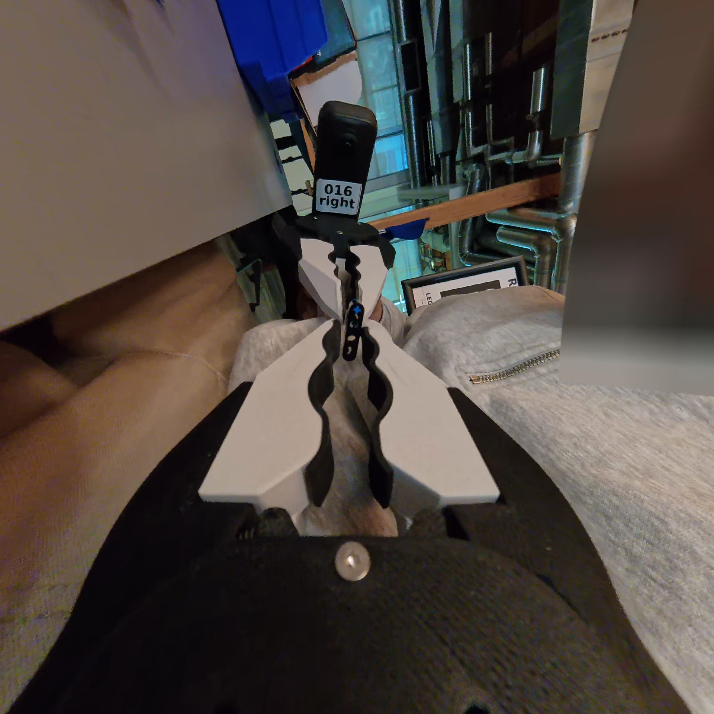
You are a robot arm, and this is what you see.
Question: Guess how far the spot at (624, 524) is from the lens. Answer in cm. A rough figure will do.
Answer: The depth is 12 cm.

Question: Distance from the spot at (368, 458) to the spot at (322, 92)? Answer in cm. A rough figure will do.
Answer: 46 cm

Question: Say how much deeper the spot at (216, 154) sits than the spot at (671, 596). Answer in cm. A rough figure will do.
Answer: 7 cm behind.

Question: Distance between the spot at (185, 43) and the spot at (671, 596) please
Answer in cm. A rough figure will do.
Answer: Straight line: 33 cm.

